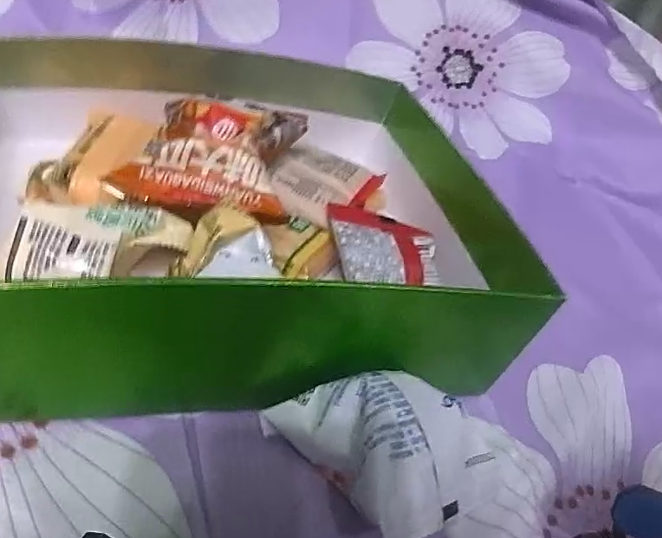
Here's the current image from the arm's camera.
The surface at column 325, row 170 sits 292 millimetres from the camera.
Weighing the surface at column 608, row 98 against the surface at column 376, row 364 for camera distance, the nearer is the surface at column 376, row 364.
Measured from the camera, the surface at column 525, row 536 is 191 millimetres away.
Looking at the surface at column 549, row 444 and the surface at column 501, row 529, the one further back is the surface at column 549, row 444.
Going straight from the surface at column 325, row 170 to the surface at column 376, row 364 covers 131 millimetres.
